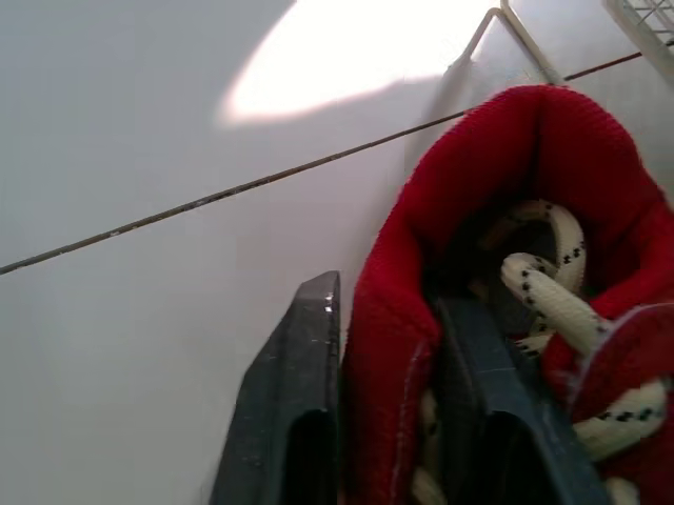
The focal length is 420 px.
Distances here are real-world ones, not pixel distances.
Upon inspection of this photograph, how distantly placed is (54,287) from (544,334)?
0.414ft

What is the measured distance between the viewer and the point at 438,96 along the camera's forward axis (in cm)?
17.5

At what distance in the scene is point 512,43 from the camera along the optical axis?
0.19 m

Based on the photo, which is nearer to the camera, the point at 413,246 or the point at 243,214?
the point at 413,246

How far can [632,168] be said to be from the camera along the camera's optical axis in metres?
0.07

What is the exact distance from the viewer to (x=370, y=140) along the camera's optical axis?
0.523ft

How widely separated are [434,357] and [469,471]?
1.7 centimetres

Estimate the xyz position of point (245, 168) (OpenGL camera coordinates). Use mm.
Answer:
(-33, 29, -145)

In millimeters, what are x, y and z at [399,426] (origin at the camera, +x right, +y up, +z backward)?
(9, -27, -64)

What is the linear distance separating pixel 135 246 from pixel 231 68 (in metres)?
0.08

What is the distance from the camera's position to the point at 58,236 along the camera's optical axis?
0.405ft

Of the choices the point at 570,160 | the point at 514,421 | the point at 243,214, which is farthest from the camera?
the point at 243,214

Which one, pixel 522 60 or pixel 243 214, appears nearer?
pixel 243 214

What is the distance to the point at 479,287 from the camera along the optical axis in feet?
0.30

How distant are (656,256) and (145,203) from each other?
13.3cm

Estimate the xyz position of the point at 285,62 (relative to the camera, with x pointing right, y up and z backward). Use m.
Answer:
(-0.022, 0.077, -0.169)

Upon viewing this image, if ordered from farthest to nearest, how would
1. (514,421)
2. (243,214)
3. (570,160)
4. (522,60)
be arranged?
1. (522,60)
2. (243,214)
3. (570,160)
4. (514,421)

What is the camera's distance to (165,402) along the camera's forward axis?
0.11 m

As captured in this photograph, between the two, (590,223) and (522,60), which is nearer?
(590,223)

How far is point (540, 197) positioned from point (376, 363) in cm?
4.9

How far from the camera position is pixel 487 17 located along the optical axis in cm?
19.6

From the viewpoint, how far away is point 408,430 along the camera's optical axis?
0.210 feet
